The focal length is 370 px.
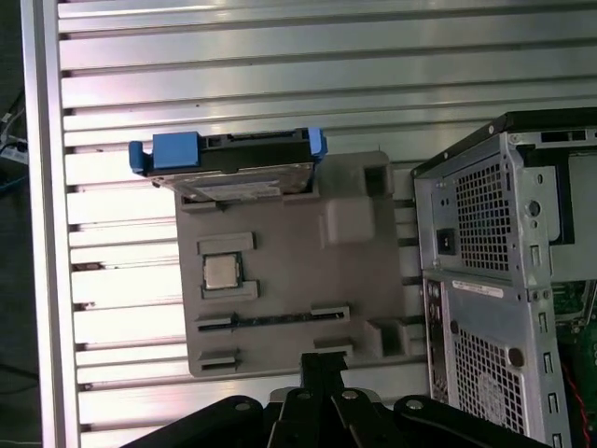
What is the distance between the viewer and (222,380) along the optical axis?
1.211ft

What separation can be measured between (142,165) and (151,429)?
28.5cm

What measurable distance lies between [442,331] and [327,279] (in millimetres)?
114

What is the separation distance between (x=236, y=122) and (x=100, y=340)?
0.849 feet

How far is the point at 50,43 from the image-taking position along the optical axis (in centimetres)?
37.7

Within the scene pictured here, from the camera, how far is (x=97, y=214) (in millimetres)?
374

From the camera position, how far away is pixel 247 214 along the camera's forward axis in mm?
367

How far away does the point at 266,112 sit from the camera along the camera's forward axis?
0.382 m

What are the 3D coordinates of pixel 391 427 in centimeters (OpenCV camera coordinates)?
(2.5, 5.2, 9.6)

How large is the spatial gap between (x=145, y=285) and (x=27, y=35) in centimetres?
28.5

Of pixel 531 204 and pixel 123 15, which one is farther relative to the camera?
pixel 123 15

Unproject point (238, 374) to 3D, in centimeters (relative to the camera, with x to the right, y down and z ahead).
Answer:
(-5.8, 14.6, 36.9)

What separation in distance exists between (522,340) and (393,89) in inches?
10.81

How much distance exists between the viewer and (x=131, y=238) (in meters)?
0.373

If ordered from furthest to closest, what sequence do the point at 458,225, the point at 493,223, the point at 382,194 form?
the point at 382,194
the point at 458,225
the point at 493,223

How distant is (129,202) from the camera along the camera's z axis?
0.375 meters

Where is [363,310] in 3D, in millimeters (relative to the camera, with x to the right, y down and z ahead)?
(67, 82, 368)

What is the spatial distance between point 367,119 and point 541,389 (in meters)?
0.279

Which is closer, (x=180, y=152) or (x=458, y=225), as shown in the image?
(x=180, y=152)

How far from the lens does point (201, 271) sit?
0.362m

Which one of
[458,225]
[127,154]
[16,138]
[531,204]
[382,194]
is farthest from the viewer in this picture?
[16,138]

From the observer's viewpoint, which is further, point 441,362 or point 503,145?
point 441,362

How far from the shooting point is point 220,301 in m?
0.354
